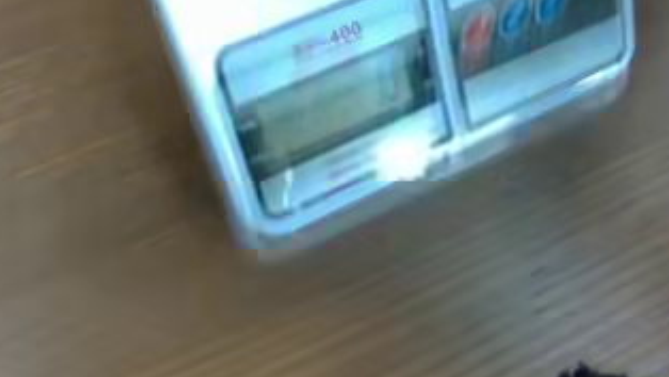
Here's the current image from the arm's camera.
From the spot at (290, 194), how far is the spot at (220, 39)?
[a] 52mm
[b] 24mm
[a] 52mm
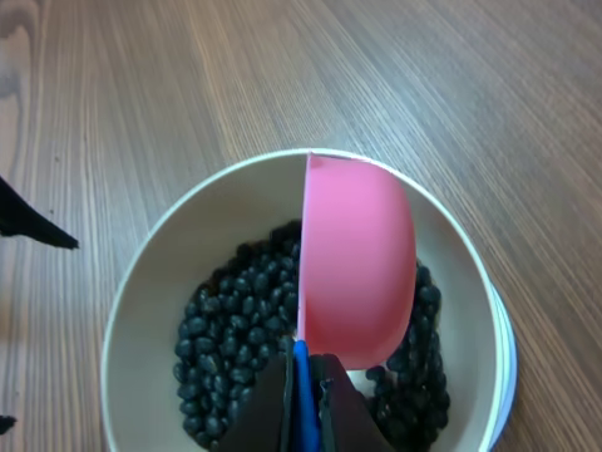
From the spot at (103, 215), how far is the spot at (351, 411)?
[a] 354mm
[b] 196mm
[a] 354mm
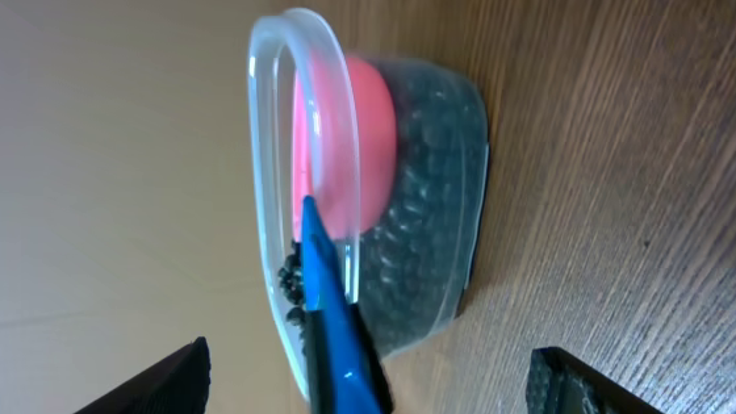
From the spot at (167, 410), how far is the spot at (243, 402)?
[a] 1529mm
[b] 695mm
[b] 695mm
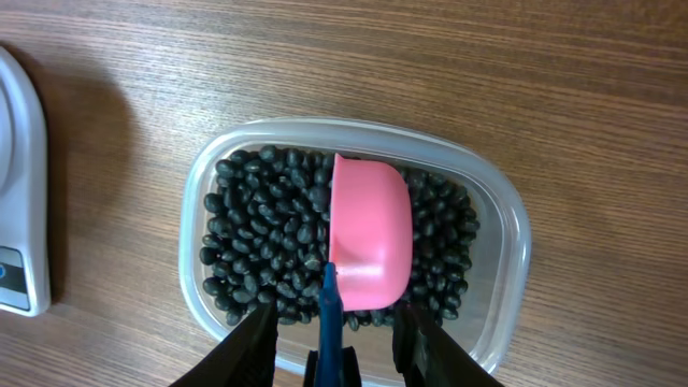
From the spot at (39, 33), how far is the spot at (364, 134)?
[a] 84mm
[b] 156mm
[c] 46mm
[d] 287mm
[d] 287mm
